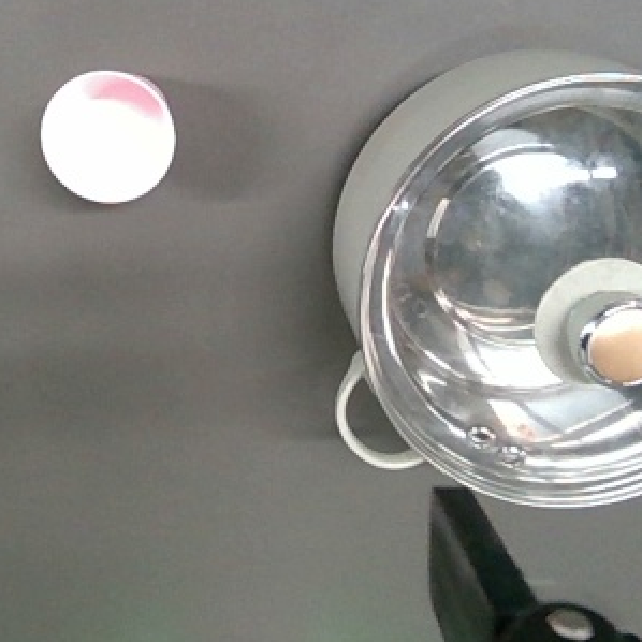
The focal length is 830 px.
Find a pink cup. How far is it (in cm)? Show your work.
Pixel: (106, 136)
Edges: (39, 138), (174, 138)
Apparent size = 174 - 39 = 135 px
Physical size: about 7.8 cm
Distance from the camera = focal length * physical size / apparent size = 830 * 7.8 / 135 = 48.0 cm
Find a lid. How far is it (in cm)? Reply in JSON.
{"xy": [585, 288], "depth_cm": 40.4}
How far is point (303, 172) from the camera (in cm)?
56.5
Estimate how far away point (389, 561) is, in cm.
64.4
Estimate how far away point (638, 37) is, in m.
0.54
